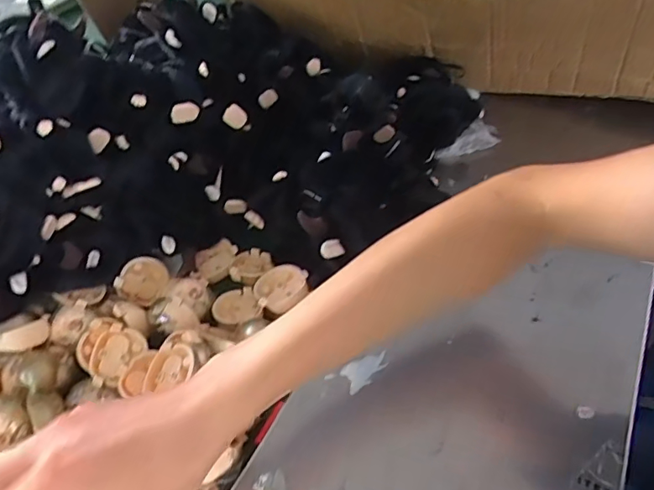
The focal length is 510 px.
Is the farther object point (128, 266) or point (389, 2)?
point (389, 2)

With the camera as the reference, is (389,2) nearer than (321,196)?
No

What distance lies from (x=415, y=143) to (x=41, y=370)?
0.43 m

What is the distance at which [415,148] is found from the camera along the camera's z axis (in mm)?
577

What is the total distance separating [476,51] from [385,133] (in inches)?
5.89

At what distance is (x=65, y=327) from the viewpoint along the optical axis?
45.6 centimetres

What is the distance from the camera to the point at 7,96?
44.8cm

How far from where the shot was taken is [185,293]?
0.48 meters

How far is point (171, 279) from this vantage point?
51.8cm

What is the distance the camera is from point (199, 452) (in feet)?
0.97

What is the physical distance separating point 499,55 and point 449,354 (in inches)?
14.52

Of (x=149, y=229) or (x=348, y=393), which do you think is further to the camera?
(x=149, y=229)

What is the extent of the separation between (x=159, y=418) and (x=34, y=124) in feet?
0.99

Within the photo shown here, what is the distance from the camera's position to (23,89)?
44.3cm

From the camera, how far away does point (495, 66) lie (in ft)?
2.06

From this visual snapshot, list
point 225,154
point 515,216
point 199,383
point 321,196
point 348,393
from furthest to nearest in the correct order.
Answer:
1. point 225,154
2. point 321,196
3. point 348,393
4. point 515,216
5. point 199,383

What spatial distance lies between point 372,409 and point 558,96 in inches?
19.14

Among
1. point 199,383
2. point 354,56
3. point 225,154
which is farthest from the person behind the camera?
point 354,56

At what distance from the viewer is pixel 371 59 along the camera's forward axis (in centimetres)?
65.2

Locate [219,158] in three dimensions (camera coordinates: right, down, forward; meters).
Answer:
(-0.110, -0.089, 0.523)

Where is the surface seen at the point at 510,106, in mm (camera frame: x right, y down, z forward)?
(251, -189, 699)

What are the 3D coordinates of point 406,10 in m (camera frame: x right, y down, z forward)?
(0.089, -0.261, 0.568)

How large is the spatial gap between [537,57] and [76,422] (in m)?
0.59
